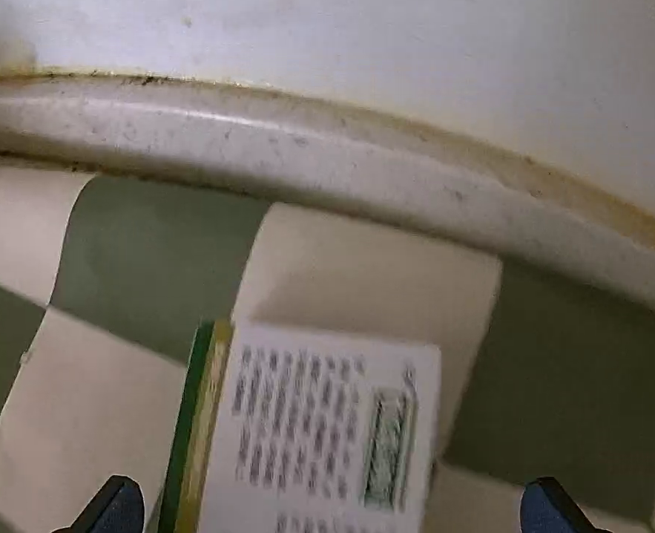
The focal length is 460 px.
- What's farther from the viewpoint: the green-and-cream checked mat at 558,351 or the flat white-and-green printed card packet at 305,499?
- The green-and-cream checked mat lies farther out.
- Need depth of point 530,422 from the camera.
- Its depth is about 12.5 centimetres.
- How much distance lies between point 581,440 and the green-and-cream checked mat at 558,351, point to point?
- Just about 3.0 centimetres.
